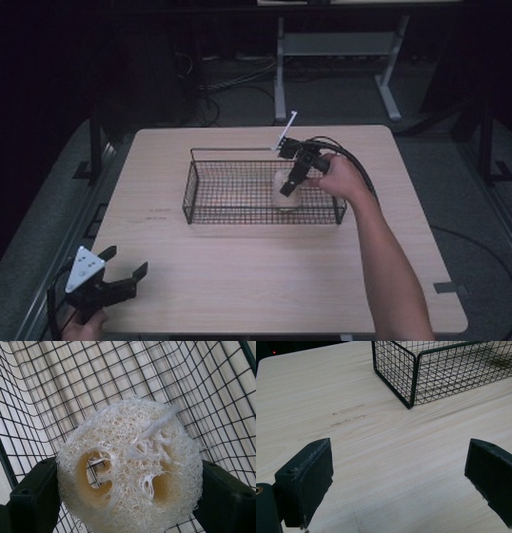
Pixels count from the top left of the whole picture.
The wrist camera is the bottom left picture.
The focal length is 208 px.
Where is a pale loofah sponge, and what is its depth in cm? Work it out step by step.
Pixel: (130, 469)
Edges: (98, 411), (161, 532)
Size in the image = sqrt((161 - 98)^2 + (532 - 411)^2) = 136 px
Real size ≈ 4.9 cm
Distance = focal length * real size / size in the image = 208 * 4.9 / 136 = 7.5 cm
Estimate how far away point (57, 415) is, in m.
0.195
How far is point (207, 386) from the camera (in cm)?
18.4
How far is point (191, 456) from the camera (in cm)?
7.2
